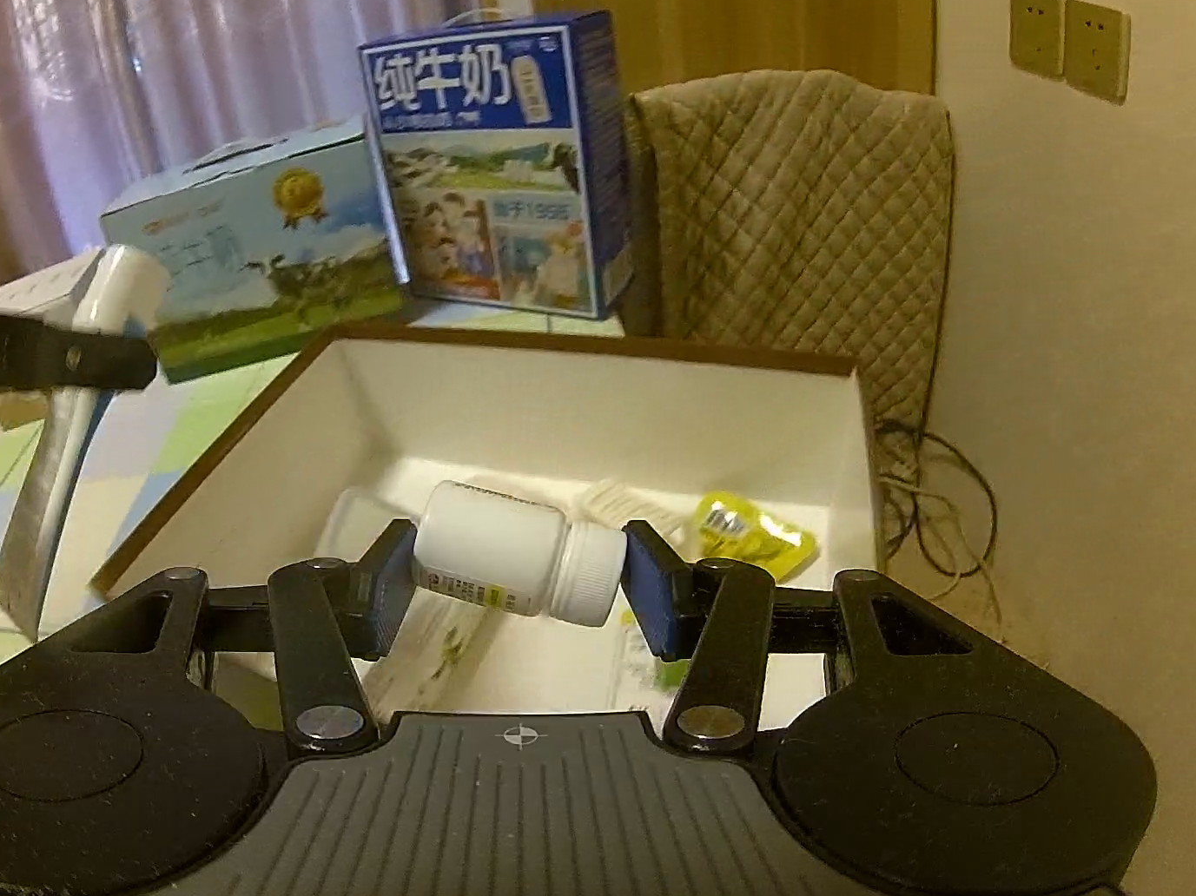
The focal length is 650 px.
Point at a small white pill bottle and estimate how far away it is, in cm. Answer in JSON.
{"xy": [489, 548], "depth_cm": 12.7}
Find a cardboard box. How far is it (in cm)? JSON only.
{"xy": [388, 411], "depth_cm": 46.7}
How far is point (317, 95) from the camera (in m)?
1.389
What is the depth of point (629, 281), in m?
0.654
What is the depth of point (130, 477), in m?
0.512
